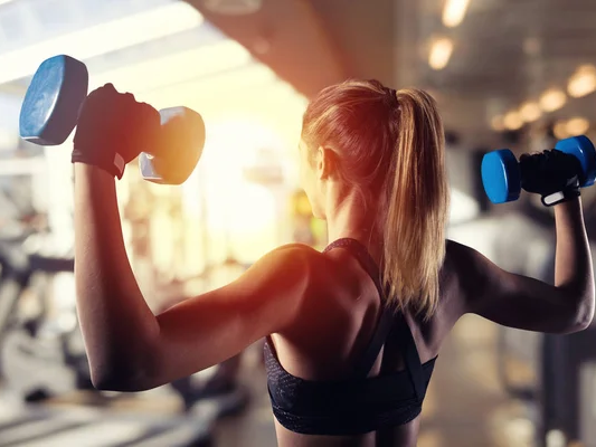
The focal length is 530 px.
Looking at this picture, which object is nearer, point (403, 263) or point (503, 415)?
point (403, 263)

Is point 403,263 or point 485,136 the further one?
point 485,136

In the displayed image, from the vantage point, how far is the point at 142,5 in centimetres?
247

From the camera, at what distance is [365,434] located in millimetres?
781

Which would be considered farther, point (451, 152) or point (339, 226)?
point (451, 152)

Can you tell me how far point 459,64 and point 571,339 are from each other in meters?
2.51

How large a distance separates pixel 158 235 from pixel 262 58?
144 cm

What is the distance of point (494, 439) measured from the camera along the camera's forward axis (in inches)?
95.2

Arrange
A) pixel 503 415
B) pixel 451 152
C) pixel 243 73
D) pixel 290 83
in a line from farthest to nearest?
1. pixel 243 73
2. pixel 290 83
3. pixel 503 415
4. pixel 451 152

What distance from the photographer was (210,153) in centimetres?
365

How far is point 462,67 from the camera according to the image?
13.4 ft

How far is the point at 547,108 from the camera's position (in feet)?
12.5

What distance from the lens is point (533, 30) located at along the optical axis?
3.37 meters

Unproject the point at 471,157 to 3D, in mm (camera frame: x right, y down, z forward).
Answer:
(677, -260, 2087)

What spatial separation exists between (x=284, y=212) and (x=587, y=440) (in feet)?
8.36

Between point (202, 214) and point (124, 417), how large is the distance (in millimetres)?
1649

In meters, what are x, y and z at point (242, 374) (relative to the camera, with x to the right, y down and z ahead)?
(-0.34, 0.92, 3.23)

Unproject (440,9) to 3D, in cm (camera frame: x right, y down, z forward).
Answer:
(80, -121, 302)

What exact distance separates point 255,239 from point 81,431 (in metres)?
1.90

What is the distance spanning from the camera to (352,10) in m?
3.07

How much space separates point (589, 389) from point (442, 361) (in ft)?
4.24

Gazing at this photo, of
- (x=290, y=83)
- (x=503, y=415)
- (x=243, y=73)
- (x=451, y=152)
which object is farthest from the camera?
(x=243, y=73)

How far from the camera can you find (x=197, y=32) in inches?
115
